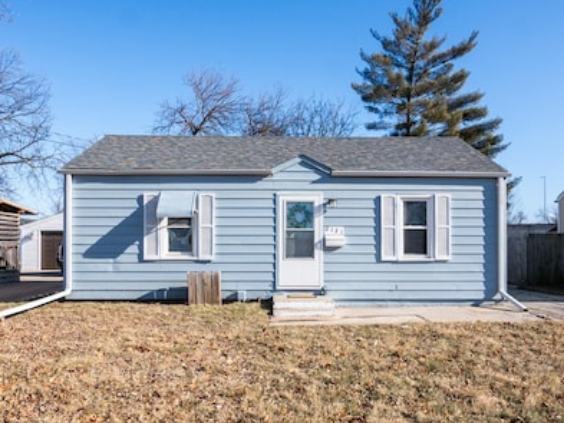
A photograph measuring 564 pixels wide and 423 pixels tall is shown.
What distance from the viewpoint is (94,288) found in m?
10.2

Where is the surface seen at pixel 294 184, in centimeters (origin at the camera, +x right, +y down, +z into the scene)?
(30, -58, 1016)

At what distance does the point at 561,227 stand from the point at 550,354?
40.0ft

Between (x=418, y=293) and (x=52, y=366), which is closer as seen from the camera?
(x=52, y=366)

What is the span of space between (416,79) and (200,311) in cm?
2106

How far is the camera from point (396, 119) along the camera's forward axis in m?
25.2

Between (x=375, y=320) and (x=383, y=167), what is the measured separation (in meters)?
3.54

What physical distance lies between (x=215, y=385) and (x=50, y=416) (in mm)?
1499

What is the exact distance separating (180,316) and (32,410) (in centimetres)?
443

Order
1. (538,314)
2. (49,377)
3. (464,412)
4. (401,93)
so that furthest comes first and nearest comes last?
1. (401,93)
2. (538,314)
3. (49,377)
4. (464,412)

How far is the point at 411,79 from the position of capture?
2574cm

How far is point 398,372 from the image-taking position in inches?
204

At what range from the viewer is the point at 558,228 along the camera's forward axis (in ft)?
53.6

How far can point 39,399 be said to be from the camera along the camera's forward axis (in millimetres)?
4447

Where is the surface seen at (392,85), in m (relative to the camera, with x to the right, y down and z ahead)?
(5.91, -6.70, 24.94)

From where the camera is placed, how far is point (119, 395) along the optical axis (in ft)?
14.9

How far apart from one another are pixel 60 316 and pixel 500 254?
8.82m

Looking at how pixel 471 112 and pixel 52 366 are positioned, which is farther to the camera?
pixel 471 112

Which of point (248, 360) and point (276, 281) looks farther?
point (276, 281)

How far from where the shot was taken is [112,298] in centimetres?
1016

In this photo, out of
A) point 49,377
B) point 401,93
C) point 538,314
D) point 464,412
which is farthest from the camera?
point 401,93

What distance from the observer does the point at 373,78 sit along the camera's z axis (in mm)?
25447

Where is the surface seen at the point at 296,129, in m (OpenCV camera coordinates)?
(0.95, -5.07, 29.39)
